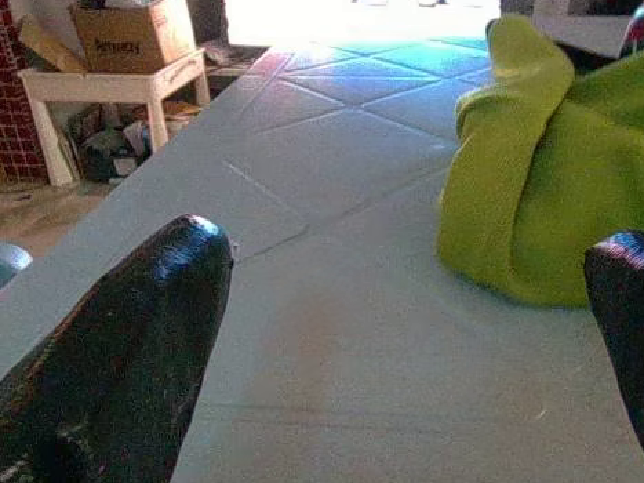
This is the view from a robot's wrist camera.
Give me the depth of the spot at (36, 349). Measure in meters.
The depth is 0.068 m.
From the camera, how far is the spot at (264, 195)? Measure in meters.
It's about 0.253 m away.
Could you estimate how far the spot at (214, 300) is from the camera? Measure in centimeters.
Around 9.8 cm.
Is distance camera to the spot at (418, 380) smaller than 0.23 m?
yes
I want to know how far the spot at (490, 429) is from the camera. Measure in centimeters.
Close to 13.4 cm.
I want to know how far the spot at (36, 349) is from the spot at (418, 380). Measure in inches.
Best guess: 4.1 in.
